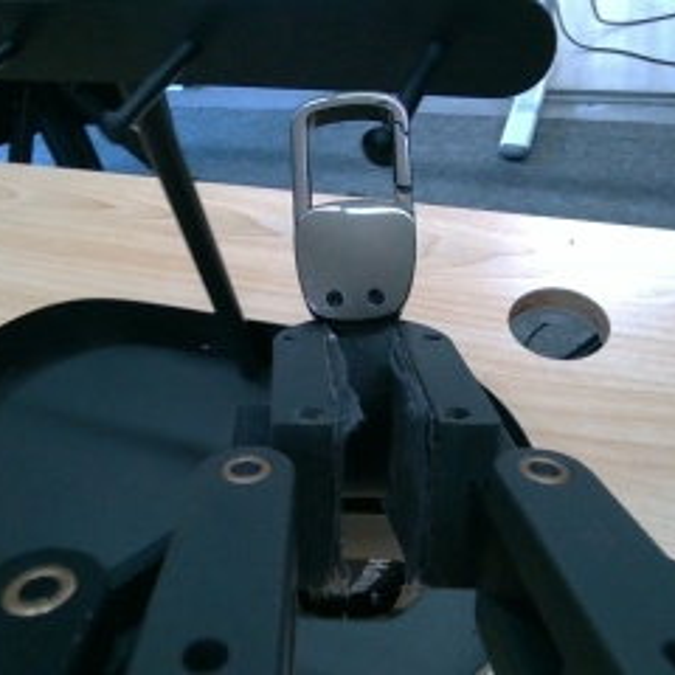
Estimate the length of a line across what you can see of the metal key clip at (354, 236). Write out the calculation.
True size ≈ 4.4 cm
Edges: (354, 94), (354, 319)
Apparent size = 319 - 94 = 225 px
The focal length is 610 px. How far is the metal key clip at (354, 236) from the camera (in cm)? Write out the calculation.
Depth = focal length · true size / apparent size = 610 · 4.4 / 225 = 11.9 cm
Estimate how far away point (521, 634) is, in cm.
6.8
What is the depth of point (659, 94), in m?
1.604
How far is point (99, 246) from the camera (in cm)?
41.9
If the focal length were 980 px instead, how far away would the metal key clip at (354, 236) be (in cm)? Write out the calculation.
Depth = focal length · true size / apparent size = 980 · 4.4 / 225 = 19.2 cm
